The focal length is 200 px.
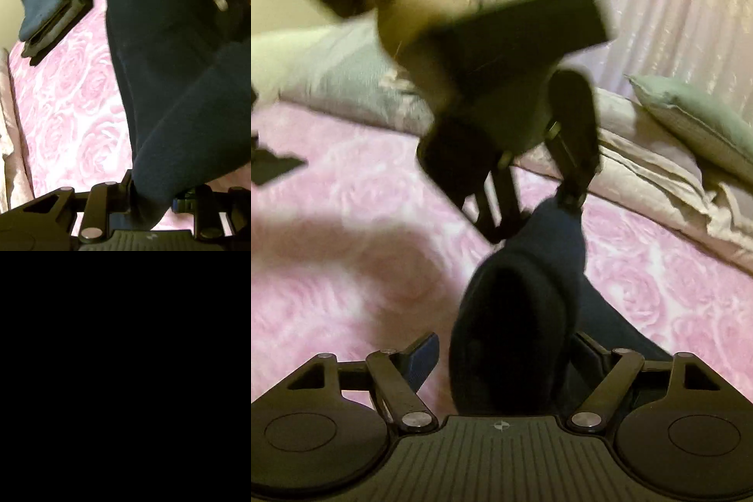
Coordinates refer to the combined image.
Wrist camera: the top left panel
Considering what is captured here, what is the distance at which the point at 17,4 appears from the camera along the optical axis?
1096mm

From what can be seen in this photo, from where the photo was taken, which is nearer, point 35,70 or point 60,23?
point 60,23

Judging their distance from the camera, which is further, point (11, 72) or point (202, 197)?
point (11, 72)

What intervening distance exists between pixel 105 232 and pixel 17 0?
156.6 cm

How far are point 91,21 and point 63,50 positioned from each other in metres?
0.114

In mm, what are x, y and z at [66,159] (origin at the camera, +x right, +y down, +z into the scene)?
(-121, 67, 397)

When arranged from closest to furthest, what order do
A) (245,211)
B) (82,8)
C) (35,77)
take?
1. (245,211)
2. (82,8)
3. (35,77)

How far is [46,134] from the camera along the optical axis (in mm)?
472

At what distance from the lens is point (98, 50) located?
41.0 cm

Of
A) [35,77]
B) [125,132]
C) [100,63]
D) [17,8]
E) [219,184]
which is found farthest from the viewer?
[17,8]

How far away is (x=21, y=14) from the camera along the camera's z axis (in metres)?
1.154

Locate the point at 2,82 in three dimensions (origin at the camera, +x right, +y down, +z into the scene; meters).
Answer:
(-0.490, -0.165, 0.683)

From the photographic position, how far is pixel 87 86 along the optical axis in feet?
1.324

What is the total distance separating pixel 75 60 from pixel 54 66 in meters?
0.106

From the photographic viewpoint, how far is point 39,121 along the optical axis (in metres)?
0.513

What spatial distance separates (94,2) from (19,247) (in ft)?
1.916

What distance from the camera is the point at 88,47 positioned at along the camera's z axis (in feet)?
1.442

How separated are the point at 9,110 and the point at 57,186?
1.219ft

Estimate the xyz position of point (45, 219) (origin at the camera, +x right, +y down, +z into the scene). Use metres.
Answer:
(-0.031, 0.034, 0.066)

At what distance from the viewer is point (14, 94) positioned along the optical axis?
28.19 inches

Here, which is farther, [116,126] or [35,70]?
[35,70]

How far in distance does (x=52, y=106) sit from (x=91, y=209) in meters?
0.446

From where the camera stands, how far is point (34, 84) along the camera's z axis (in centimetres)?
59.9
